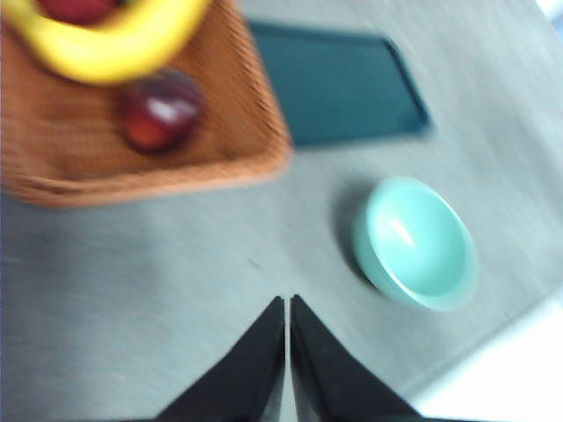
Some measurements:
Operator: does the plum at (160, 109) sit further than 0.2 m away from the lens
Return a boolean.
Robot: True
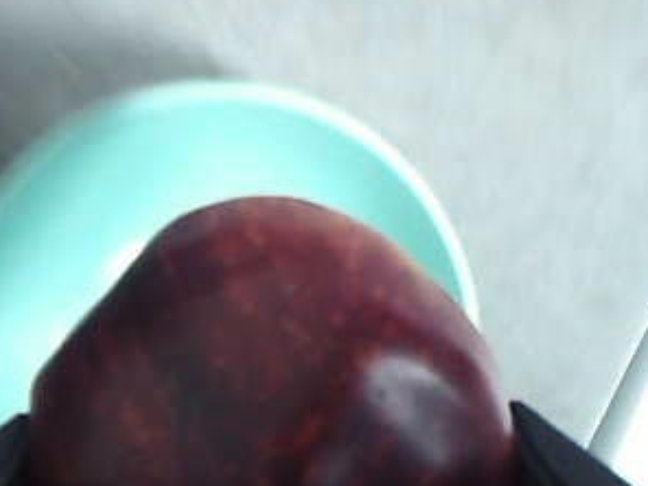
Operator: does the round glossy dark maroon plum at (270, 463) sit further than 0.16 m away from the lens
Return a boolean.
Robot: False
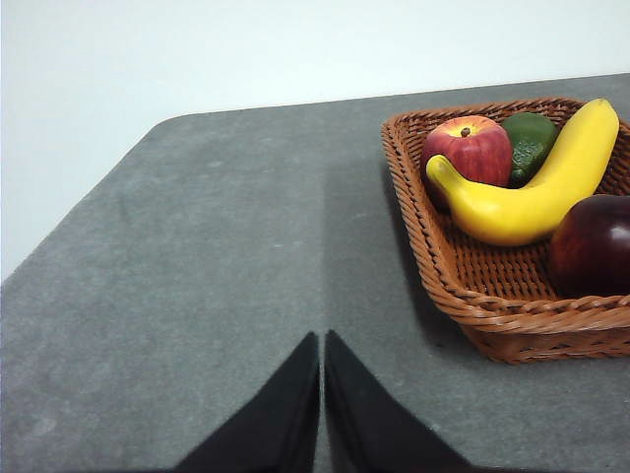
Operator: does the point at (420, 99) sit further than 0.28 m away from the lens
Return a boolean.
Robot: True
